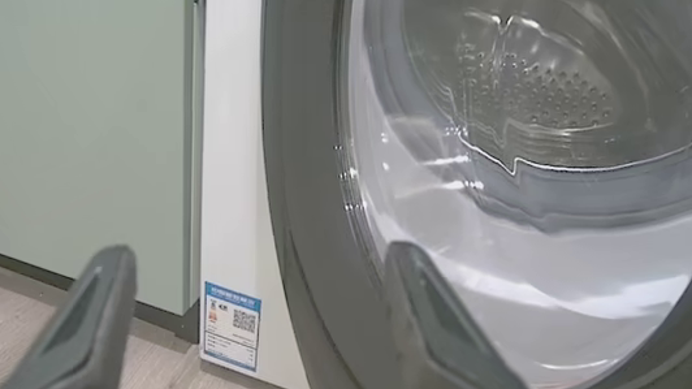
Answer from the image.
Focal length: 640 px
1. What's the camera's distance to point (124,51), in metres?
~0.578 metres
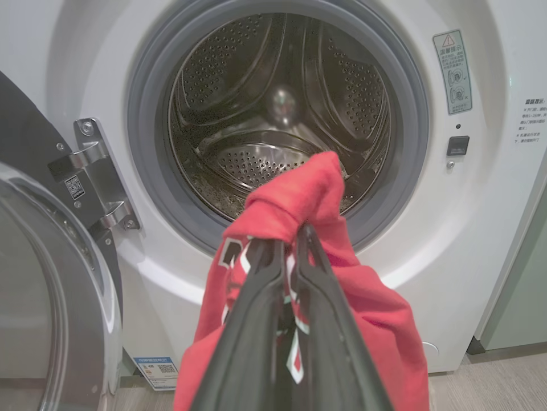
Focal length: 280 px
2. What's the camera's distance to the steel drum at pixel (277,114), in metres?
~0.663 metres
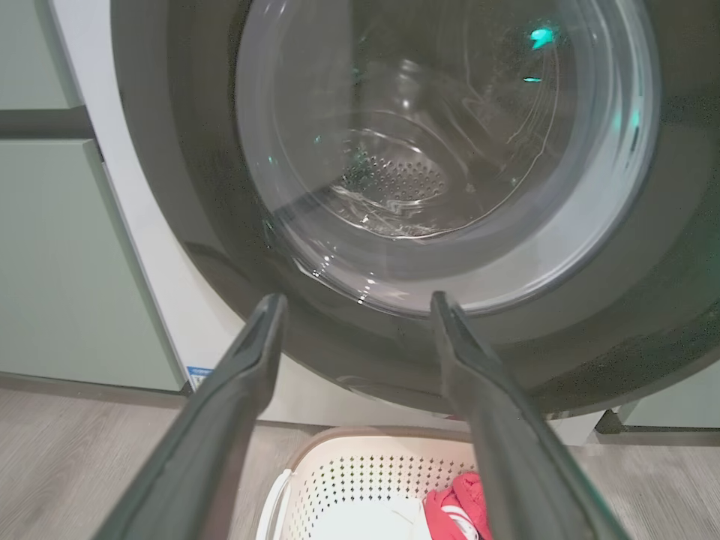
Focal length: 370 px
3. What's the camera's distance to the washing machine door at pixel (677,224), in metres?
~0.283 metres
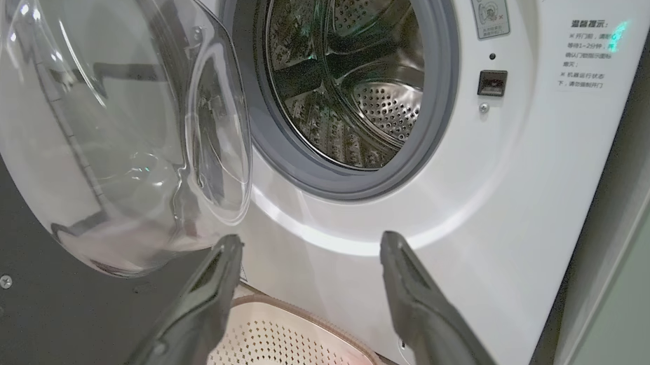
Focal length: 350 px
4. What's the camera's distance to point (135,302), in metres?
~0.287 metres
